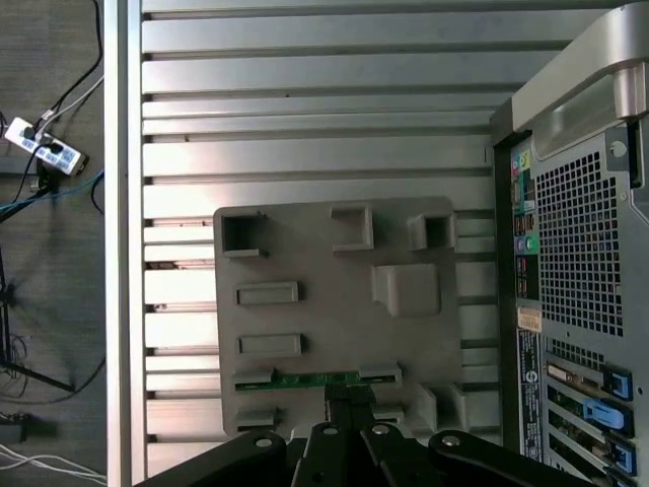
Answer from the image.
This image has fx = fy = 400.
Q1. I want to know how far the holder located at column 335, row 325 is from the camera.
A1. Roughly 35.9 centimeters.

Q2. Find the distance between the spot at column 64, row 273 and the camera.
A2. Roughly 119.0 centimeters.

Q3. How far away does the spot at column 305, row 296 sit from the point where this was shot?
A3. Roughly 36.0 centimeters.

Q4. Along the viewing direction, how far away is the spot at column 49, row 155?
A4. Roughly 117.9 centimeters.

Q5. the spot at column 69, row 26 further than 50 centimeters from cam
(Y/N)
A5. Y.

